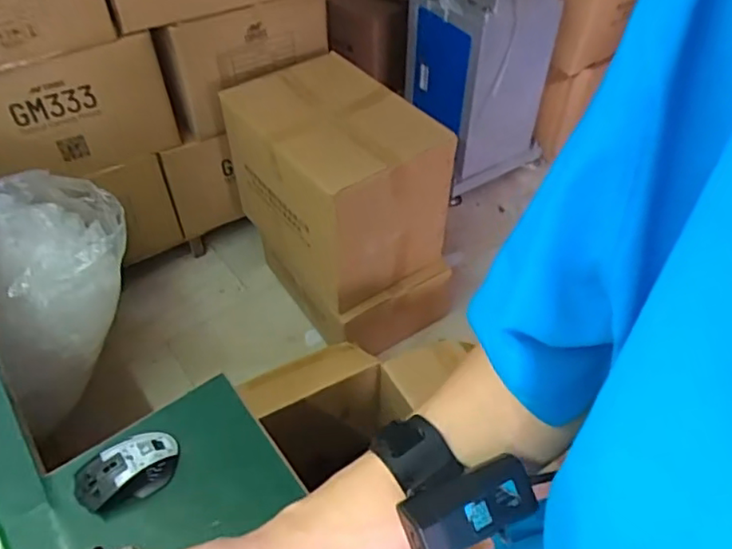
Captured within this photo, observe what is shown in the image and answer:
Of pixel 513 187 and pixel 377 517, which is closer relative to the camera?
pixel 377 517

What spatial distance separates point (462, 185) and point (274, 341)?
85.7 centimetres

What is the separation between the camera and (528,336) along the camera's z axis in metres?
0.30

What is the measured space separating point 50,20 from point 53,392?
31.06 inches

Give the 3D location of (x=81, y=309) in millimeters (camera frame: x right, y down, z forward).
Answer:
(-588, 72, 1254)

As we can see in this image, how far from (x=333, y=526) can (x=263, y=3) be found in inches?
55.40

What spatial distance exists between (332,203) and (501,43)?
919 mm

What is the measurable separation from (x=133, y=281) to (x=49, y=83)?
633 millimetres

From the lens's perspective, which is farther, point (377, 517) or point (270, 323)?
point (270, 323)

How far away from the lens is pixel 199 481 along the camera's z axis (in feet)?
2.34

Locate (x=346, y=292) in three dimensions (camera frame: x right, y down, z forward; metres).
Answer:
(-0.049, 0.044, 1.496)

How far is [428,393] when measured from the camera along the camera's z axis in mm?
1240

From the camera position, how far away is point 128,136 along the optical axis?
5.079ft

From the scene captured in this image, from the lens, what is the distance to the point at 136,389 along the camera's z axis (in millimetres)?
1659

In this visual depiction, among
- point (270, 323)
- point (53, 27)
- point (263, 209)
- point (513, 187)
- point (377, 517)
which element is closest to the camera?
point (377, 517)

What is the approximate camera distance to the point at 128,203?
169.1cm

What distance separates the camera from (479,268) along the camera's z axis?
199.5 centimetres

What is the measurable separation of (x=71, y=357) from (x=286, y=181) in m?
0.60

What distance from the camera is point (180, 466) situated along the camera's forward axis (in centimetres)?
72.5

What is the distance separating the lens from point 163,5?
136.6 cm

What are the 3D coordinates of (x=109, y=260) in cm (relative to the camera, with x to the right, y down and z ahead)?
(-54.7, -3.0, 129.8)

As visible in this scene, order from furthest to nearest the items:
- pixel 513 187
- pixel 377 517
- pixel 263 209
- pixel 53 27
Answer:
pixel 513 187, pixel 263 209, pixel 53 27, pixel 377 517

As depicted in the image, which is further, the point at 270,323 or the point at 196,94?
the point at 270,323
